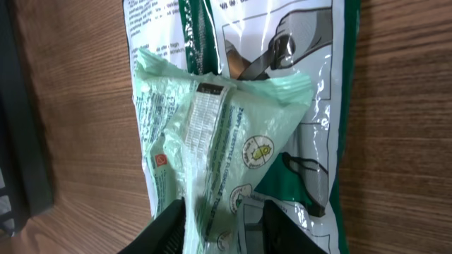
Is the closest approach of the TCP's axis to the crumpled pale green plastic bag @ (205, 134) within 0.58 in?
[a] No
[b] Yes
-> [a]
